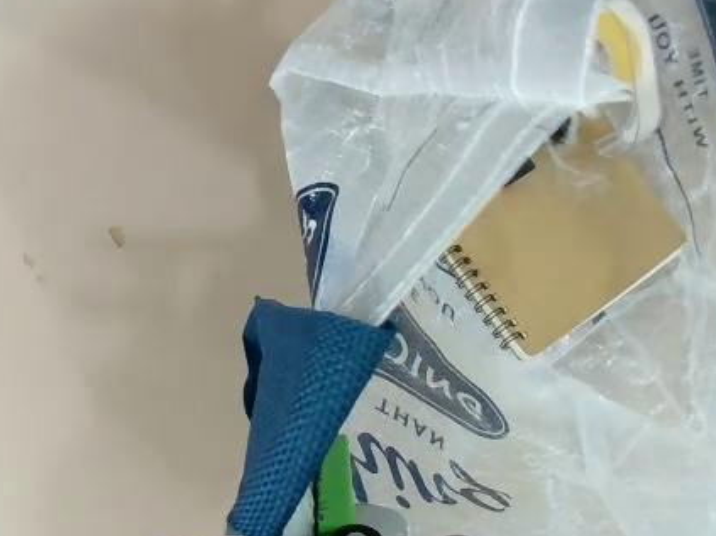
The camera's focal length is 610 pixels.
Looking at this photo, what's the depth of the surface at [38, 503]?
The surface at [38, 503] sits about 33.9 centimeters away.
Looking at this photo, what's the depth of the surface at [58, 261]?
The surface at [58, 261] sits about 33.6 centimeters away.
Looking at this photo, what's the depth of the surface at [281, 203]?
The surface at [281, 203] sits about 34.8 centimeters away.
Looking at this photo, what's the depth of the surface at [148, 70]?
The surface at [148, 70] sits about 33.7 centimeters away.
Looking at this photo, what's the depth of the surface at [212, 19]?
The surface at [212, 19] sits about 33.9 centimeters away.
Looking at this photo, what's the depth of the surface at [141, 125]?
The surface at [141, 125] sits about 33.8 centimeters away.
